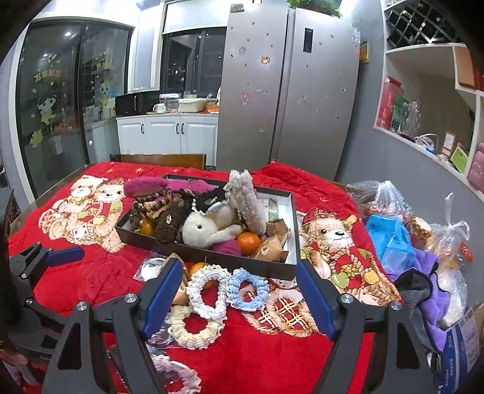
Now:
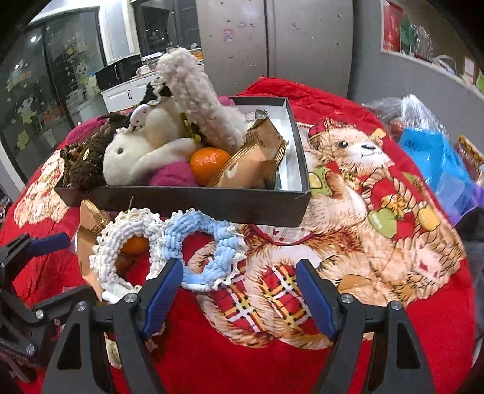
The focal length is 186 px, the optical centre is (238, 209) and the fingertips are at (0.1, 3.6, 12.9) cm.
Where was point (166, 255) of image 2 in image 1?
[233, 290]
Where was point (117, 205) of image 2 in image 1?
[185, 257]
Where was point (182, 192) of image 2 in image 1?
[235, 258]
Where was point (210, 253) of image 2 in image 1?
[248, 291]
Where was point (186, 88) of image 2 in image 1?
[246, 200]
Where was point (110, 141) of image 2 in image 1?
[185, 214]
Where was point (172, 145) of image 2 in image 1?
[230, 229]
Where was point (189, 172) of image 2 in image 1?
[239, 247]
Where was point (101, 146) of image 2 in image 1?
[177, 214]
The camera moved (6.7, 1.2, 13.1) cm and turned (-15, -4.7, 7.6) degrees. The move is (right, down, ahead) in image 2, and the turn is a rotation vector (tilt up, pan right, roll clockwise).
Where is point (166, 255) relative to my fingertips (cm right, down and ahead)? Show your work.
Match in image 1: (233, 290)
Lens distortion: small
Corrected for the turn = (233, 290) rotated by (15, 4.7, -7.6) degrees = (255, 236)
Parallax in x = 255 - 166 = 89 px
Pixels from centre = 255 - 238 = 17 px
Depth = (focal length * move right - pixels from centre * move ahead) / parallax = (186 * 6.7 - 17 * 13.1) / 89 = (1246.2 - 222.7) / 89 = 1023.5 / 89 = 11.5 cm
Right of the camera: about -4.8 cm
Down from the camera: about 3.1 cm
Offset = (right, down, depth) - fingertips = (-4.8, 3.1, 11.5) - (0.1, 3.6, 12.9) = (-4.9, -0.5, -1.4) cm
Would closing now pinch that exact spot? maybe
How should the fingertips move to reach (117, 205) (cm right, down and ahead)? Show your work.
Match in image 1: (185, 257)
Lens distortion: too large to triangulate
Depth: about 15.7 cm
Right of the camera: about -12.0 cm
Down from the camera: about -0.4 cm
Offset = (right, down, depth) - fingertips = (-12.0, -0.4, 15.7) - (0.1, 3.6, 12.9) = (-12.1, -4.0, 2.8) cm
Would closing now pinch that exact spot? no
